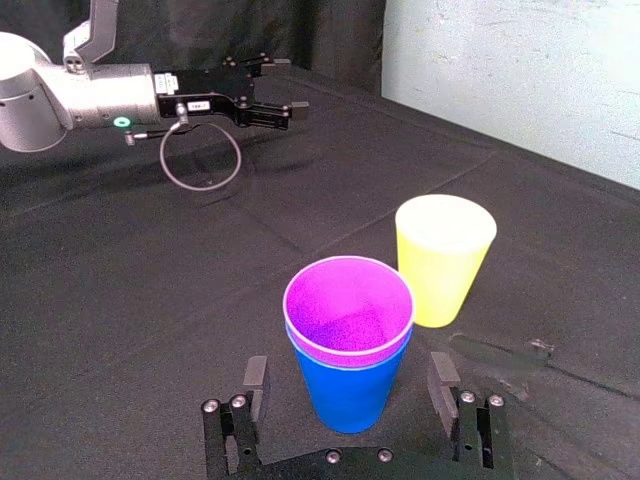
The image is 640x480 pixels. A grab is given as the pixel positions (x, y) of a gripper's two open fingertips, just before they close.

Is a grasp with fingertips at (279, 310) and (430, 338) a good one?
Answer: Yes

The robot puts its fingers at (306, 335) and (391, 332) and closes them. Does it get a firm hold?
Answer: No

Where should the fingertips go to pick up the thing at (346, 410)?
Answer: [[269, 331], [430, 336]]

